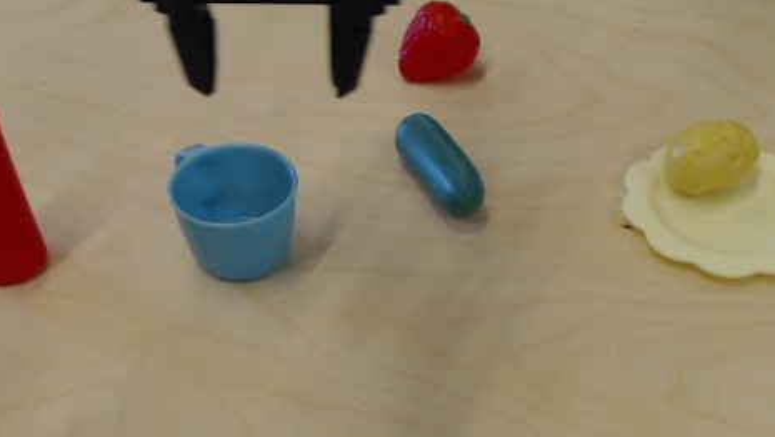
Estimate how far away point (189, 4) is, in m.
0.383
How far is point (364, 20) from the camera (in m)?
0.389
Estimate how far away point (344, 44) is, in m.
0.398
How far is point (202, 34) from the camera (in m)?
0.393
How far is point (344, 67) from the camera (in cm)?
40.7
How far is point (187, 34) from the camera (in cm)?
39.3
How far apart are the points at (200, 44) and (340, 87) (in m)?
0.059
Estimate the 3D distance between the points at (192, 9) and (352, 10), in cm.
6.1
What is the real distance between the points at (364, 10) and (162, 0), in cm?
7.8
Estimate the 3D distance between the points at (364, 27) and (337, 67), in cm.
2.2
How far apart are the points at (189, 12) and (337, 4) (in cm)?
5.7
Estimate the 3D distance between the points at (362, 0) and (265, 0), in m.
0.039
